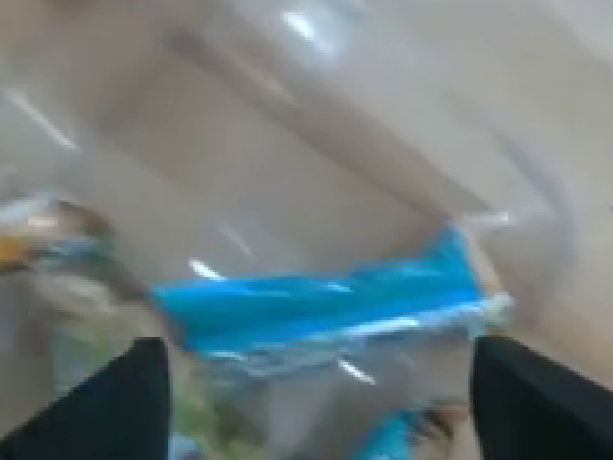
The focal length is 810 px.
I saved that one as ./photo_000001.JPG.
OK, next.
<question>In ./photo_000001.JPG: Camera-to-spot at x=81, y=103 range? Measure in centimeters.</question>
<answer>24.0 cm</answer>
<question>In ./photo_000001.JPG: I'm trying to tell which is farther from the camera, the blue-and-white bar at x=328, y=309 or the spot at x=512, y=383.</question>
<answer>the blue-and-white bar at x=328, y=309</answer>
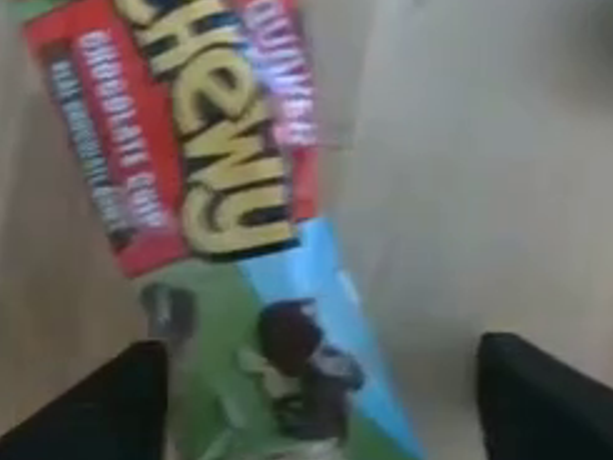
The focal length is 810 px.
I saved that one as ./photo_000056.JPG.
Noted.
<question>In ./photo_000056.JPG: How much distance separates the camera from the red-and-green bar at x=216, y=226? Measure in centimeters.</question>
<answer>8.0 cm</answer>
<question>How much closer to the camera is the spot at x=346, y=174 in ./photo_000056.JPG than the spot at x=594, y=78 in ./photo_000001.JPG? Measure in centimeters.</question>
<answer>19.0 cm</answer>
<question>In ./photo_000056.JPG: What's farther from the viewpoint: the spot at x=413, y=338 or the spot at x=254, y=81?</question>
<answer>the spot at x=413, y=338</answer>
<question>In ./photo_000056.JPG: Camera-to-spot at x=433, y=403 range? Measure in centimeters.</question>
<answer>10.2 cm</answer>
